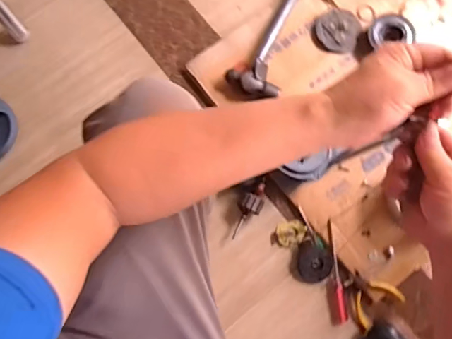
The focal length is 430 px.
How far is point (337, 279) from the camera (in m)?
0.820
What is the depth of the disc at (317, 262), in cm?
84.8
